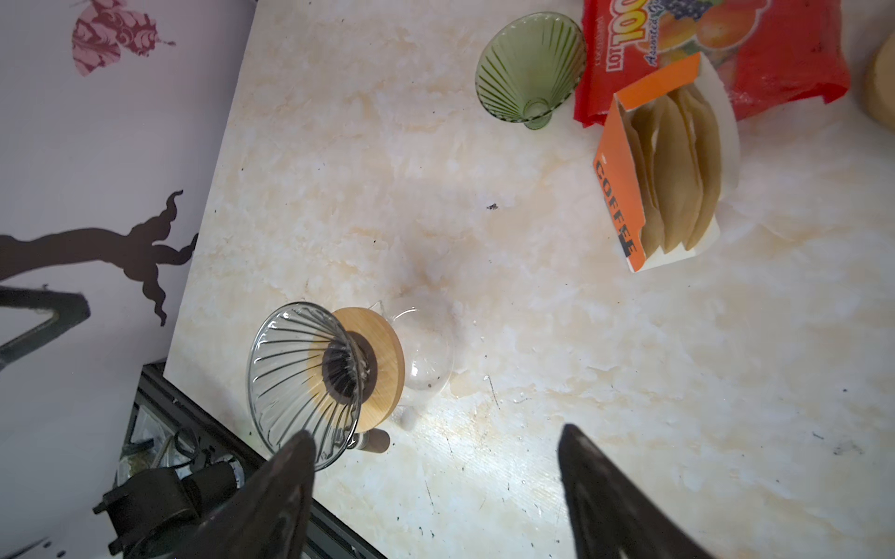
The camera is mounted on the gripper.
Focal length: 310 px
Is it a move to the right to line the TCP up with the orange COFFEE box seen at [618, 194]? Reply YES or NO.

YES.

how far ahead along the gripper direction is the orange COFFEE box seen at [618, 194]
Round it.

That'd be 8 in.

